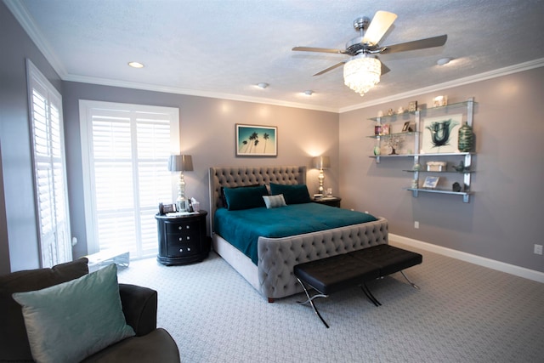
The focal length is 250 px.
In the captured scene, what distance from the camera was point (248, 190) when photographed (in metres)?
4.16

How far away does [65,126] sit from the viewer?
11.0ft

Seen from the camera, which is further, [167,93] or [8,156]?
[167,93]

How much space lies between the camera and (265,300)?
274cm

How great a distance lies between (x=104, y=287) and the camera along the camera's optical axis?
4.65 feet

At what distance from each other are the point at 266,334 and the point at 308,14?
274cm

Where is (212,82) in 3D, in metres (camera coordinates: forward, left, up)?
(3.71, 0.88, 1.48)

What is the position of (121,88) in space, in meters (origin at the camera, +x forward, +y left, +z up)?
(3.68, 2.22, 1.37)

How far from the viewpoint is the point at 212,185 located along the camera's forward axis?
4.25 m

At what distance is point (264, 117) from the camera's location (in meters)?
4.79

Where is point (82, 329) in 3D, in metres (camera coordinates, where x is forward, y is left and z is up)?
(1.28, 0.97, -0.76)

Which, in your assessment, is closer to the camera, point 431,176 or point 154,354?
point 154,354

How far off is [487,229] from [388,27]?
3.39 meters

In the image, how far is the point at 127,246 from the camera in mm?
3830

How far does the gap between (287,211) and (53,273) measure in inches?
110

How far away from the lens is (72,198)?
3.46 m

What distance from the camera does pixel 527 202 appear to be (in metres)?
3.19

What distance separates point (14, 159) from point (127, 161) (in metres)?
1.97

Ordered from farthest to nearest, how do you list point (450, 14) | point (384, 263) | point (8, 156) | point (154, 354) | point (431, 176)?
point (431, 176), point (384, 263), point (450, 14), point (8, 156), point (154, 354)

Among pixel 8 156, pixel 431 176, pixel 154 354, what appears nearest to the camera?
pixel 154 354

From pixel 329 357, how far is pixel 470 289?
82.9 inches

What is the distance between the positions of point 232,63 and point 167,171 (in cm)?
200

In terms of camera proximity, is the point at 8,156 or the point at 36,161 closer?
the point at 8,156
